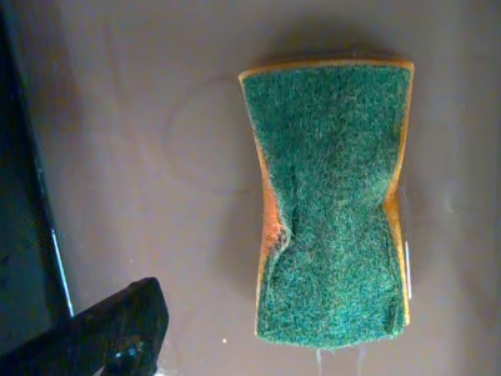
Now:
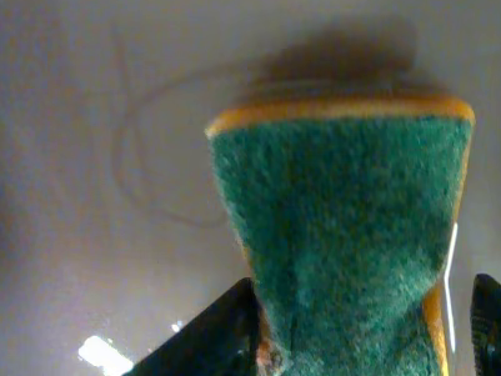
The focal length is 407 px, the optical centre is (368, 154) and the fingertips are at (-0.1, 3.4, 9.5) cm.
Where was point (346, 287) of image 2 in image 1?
[329, 178]
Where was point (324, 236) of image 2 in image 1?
[315, 145]
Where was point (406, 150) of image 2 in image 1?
[366, 85]
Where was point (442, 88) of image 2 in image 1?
[393, 54]
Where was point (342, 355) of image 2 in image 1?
[327, 227]
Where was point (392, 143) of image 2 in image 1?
[357, 80]
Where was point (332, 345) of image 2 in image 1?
[320, 221]
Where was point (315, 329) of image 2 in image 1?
[309, 212]
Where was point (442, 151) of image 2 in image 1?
[390, 87]
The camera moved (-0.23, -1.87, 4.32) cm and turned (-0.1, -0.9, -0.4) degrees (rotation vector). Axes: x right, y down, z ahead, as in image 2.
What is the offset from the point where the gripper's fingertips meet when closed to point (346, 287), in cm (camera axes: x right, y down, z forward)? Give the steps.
Match in image 1: (329, 178)
Lens distortion: small
With the camera's turn undone = (329, 178) rotated by (0.1, 0.9, 0.4) degrees = (335, 177)
Shift in y = 177 - 287 = -110 px
Pixels from centre = 177 - 154 = 23 px
Depth = (focal length * move down - pixels from centre * move ahead) / shift = (407 * (-1.87) - 23 * 4.32) / (-110) = (-761.09 - 99.36) / (-110) = -860.45 / (-110) = 7.8 cm
Right of the camera = (x - centre x) * depth / focal length = (346 - 368) * 7.8 / 407 = -0.4 cm
Down from the camera = (y - centre y) * depth / focal length = (287 - 154) * 7.8 / 407 = 2.5 cm
From the fingertips = (right, down, depth) - fingertips = (-0.4, 2.5, 7.8) - (-0.1, 3.4, 9.5) = (-0.3, -0.9, -1.7) cm
If I closed now, would that point be between the fingertips? maybe
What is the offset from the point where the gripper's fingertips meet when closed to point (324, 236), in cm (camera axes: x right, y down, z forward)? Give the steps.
Match in image 1: (315, 145)
Lens distortion: small
With the camera's turn undone = (315, 145) rotated by (0.1, 0.9, 0.4) degrees = (322, 144)
Shift in y = 144 - 236 = -92 px
Pixels from centre = 144 - 154 = -10 px
Depth = (focal length * move down - pixels from centre * move ahead) / shift = (407 * (-1.87) - (-10) * 4.32) / (-92) = (-761.09 - (-43.2)) / (-92) = -717.89 / (-92) = 7.8 cm
Right of the camera = (x - centre x) * depth / focal length = (324 - 368) * 7.8 / 407 = -0.8 cm
Down from the camera = (y - centre y) * depth / focal length = (236 - 154) * 7.8 / 407 = 1.6 cm
From the fingertips = (right, down, depth) - fingertips = (-0.8, 1.6, 7.8) - (-0.1, 3.4, 9.5) = (-0.7, -1.8, -1.7) cm
If I closed now, would that point be between the fingertips? no
